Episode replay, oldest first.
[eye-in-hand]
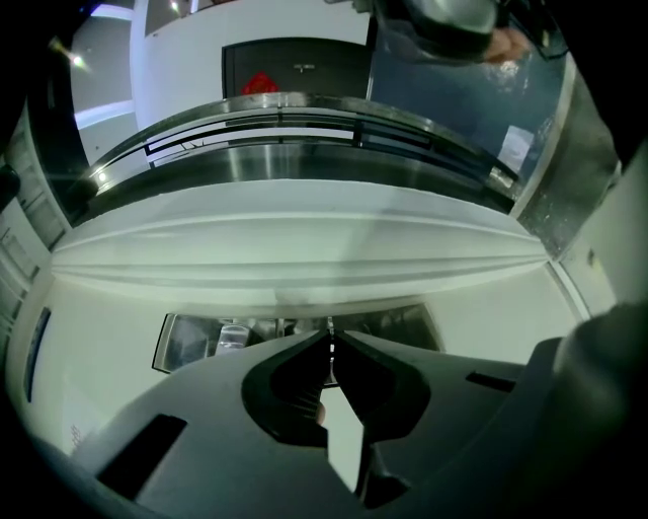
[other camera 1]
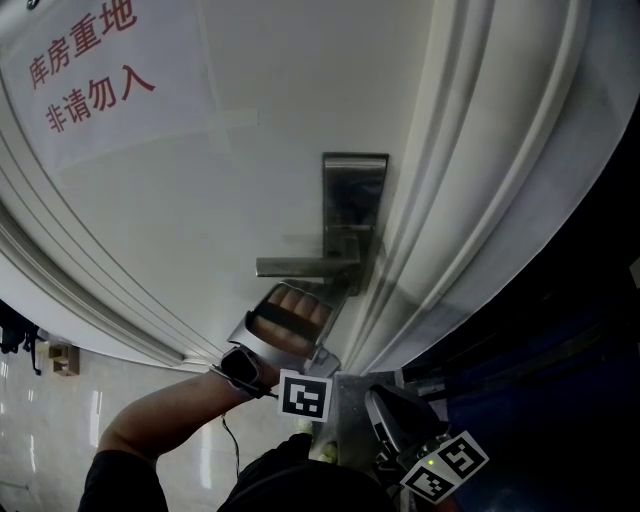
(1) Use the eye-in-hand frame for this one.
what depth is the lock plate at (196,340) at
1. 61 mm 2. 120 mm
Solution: 2.
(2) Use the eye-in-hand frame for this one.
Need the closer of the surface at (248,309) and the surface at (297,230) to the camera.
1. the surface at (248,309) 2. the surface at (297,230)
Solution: 1.
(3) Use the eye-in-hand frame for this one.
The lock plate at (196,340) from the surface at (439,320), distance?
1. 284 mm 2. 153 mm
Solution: 1.
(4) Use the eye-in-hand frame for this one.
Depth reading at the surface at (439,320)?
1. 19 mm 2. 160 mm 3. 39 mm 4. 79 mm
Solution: 2.
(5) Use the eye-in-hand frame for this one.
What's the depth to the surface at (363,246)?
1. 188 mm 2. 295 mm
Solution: 1.
